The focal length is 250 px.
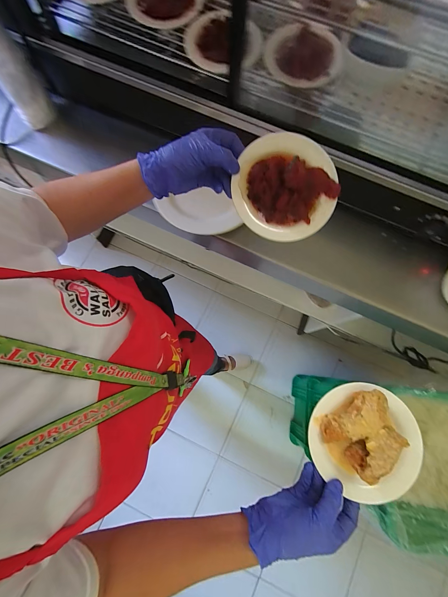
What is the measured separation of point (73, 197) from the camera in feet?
1.176

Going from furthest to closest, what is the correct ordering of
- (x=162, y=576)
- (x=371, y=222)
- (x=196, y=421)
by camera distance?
1. (x=196, y=421)
2. (x=371, y=222)
3. (x=162, y=576)

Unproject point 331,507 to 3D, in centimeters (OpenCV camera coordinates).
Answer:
(12.8, 25.2, 28.9)

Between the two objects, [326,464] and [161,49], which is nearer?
[326,464]

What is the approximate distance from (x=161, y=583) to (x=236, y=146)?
0.556 meters

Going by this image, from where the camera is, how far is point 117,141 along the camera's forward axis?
0.677 m

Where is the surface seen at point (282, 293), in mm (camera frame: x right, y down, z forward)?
(234, -15, 1028)

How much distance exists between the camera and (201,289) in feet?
4.864

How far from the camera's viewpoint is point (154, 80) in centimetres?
52.4

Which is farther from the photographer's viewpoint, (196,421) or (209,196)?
(196,421)

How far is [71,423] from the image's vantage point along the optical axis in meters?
0.197

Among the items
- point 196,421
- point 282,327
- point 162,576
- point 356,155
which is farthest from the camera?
point 282,327

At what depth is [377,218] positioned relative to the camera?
1.921 feet

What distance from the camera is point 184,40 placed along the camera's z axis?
52.6 cm

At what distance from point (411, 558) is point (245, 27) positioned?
2.303 metres

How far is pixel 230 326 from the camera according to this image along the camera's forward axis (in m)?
1.459

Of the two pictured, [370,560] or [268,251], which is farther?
[370,560]

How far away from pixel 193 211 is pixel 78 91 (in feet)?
1.420

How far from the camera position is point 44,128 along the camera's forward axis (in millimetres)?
638

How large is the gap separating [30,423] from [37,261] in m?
0.139

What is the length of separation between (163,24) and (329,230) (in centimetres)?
55.9

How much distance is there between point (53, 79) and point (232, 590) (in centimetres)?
216.1

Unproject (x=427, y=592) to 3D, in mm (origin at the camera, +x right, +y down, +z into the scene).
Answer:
(1043, 1525, 1244)
